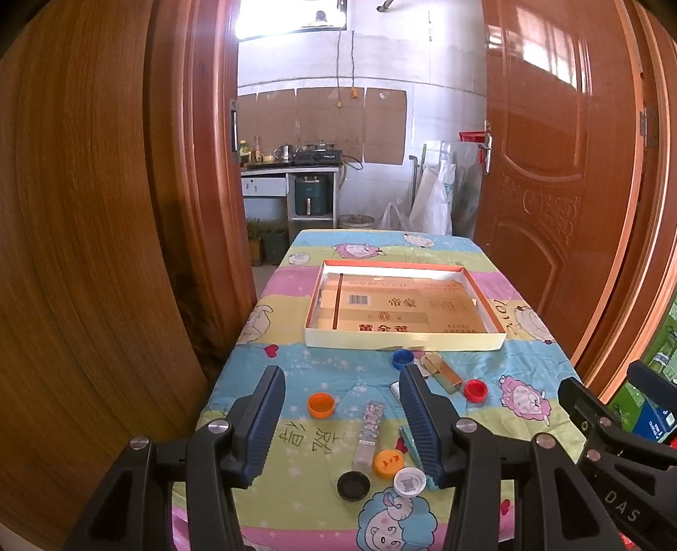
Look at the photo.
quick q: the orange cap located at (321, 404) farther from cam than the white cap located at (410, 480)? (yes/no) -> yes
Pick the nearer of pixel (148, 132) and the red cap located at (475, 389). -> Pixel (148, 132) sits closer.
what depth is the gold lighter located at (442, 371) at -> That's 32.3 cm.
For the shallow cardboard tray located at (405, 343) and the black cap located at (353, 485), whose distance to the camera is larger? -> The shallow cardboard tray is deeper.
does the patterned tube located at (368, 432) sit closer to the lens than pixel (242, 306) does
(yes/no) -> yes
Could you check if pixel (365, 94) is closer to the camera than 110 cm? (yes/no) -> no
